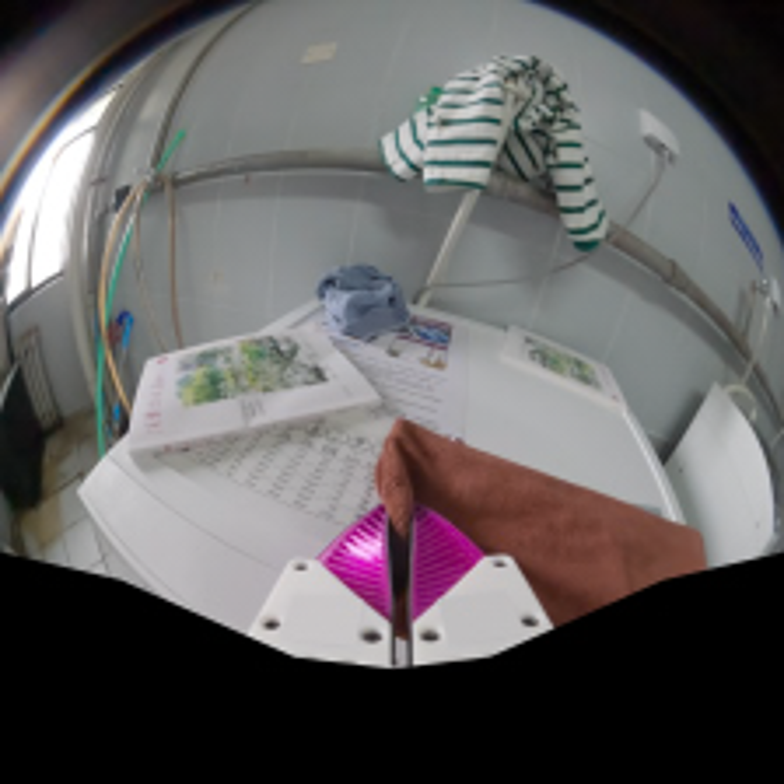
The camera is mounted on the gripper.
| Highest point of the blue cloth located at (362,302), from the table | 5.7 centimetres. |
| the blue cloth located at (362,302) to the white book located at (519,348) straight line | 26.8 centimetres. |
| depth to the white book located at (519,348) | 48.1 centimetres. |
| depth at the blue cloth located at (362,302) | 43.3 centimetres. |
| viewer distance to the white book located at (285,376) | 29.0 centimetres. |
